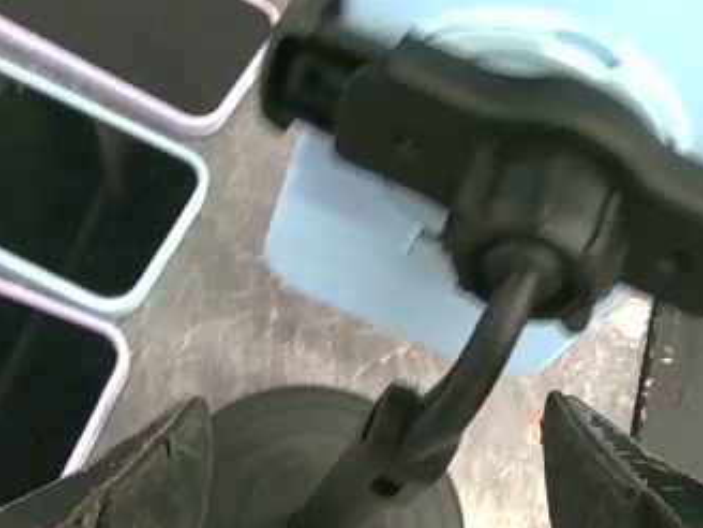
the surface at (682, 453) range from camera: 335mm
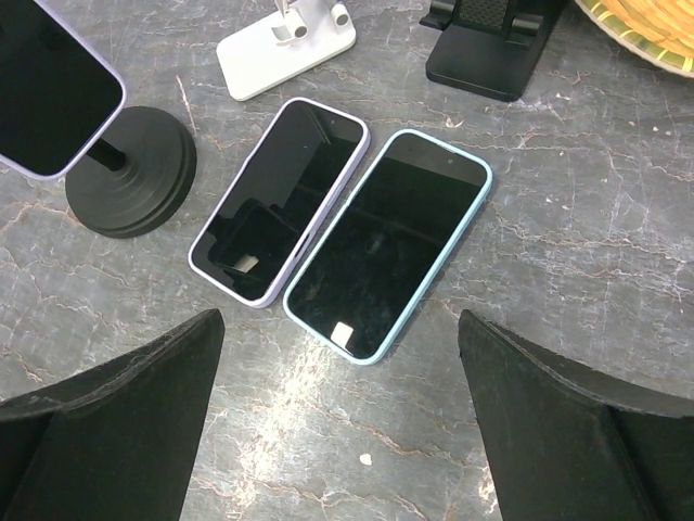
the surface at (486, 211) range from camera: 270mm
